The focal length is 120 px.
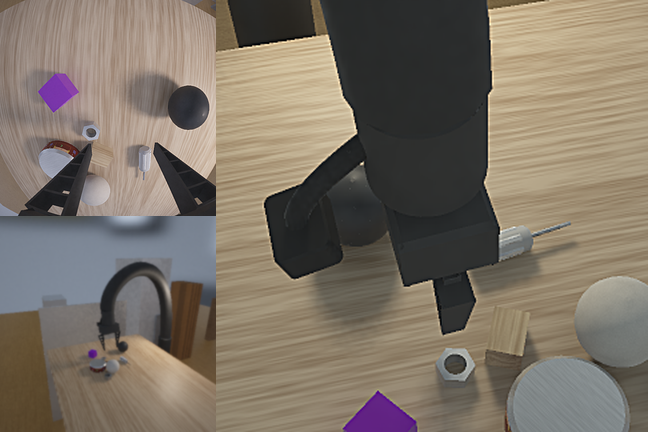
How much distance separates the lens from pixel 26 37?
142 mm

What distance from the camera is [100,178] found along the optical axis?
0.190 meters

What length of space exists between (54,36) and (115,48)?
99 mm

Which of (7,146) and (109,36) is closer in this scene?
(109,36)

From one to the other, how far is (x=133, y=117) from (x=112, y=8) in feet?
0.594

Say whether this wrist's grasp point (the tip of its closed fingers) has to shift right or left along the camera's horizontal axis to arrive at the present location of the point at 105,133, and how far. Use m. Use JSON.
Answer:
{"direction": "left", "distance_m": 0.022}

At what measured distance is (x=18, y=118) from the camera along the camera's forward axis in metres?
0.183

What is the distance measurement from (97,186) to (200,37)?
13.18 inches

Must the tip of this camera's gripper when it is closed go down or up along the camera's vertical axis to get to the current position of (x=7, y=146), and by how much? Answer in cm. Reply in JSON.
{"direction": "down", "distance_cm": 4.5}

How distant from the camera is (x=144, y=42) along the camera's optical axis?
0.150 m

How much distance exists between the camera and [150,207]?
0.910ft

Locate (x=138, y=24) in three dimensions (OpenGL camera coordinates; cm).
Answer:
(4.4, 12.9, -14.1)

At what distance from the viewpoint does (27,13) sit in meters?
0.127

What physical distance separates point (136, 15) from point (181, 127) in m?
0.182

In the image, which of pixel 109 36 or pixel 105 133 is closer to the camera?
pixel 109 36

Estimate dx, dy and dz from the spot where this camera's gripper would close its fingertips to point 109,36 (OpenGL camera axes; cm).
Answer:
(-1.7, 15.3, -1.9)

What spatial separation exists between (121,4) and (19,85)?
221mm

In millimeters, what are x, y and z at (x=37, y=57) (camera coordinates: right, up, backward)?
(-116, 82, -154)

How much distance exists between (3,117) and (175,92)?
0.329 metres

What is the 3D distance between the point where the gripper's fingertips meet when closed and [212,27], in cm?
29.9

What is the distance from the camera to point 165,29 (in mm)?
142

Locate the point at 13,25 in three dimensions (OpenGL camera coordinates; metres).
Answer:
(-0.189, 0.159, -0.132)

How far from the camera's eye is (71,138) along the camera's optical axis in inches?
7.58

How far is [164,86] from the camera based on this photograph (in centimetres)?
16.8
